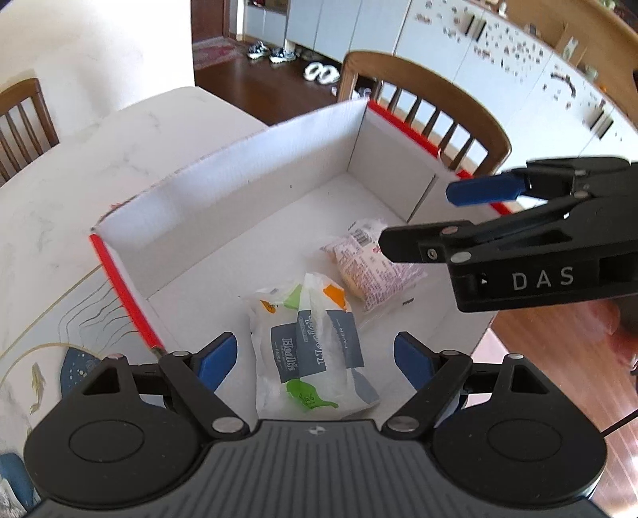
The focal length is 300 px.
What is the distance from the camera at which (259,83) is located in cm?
184.4

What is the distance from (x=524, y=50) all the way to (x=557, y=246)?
5.500 ft

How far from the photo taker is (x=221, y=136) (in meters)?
0.367

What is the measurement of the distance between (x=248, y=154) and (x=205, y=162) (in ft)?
0.129

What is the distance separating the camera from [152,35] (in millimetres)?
715

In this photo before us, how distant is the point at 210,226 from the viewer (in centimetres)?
24.5

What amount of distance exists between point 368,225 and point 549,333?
1527mm

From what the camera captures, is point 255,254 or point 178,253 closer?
point 178,253

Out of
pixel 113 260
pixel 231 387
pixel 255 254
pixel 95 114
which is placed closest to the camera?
pixel 113 260

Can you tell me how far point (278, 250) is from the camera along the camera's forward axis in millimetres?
290

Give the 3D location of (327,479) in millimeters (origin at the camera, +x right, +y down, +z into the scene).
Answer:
(2, 38, 43)

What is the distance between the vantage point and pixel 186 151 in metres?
0.345

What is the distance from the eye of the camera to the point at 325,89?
1.903m

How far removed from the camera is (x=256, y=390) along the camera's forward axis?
224 millimetres

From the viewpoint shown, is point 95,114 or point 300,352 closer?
point 300,352

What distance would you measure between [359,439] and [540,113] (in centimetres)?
175.4

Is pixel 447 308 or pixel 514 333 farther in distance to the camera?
pixel 514 333

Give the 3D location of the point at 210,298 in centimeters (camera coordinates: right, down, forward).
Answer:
(-9.4, 3.0, 25.4)

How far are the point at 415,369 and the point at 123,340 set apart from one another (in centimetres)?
24.1

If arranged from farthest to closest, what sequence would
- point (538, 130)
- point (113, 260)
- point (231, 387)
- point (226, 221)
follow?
point (538, 130) → point (226, 221) → point (231, 387) → point (113, 260)

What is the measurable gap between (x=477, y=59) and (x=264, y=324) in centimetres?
172.9

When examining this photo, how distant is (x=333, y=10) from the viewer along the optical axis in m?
1.496

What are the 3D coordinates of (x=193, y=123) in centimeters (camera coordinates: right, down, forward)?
(-17.9, -20.7, 37.5)
